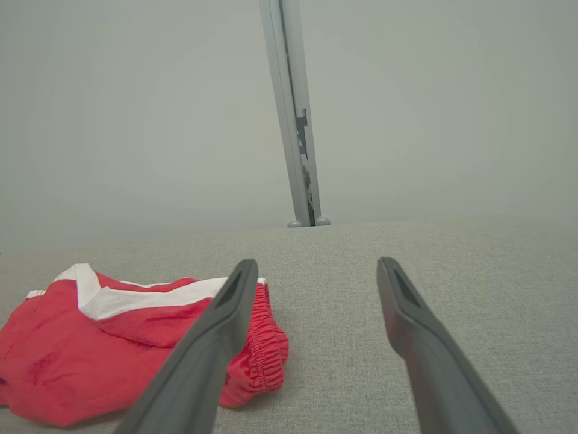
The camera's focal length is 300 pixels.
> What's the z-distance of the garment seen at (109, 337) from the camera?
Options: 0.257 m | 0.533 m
0.257 m
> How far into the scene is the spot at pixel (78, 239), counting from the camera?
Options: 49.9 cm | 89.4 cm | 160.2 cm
89.4 cm
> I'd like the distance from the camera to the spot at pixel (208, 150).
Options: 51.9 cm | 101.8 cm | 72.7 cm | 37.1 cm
72.7 cm
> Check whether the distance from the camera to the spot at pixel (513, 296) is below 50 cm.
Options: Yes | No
Yes
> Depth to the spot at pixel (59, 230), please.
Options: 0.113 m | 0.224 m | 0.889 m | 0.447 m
0.889 m
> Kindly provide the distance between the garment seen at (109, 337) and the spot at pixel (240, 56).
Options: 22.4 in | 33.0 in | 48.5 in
22.4 in
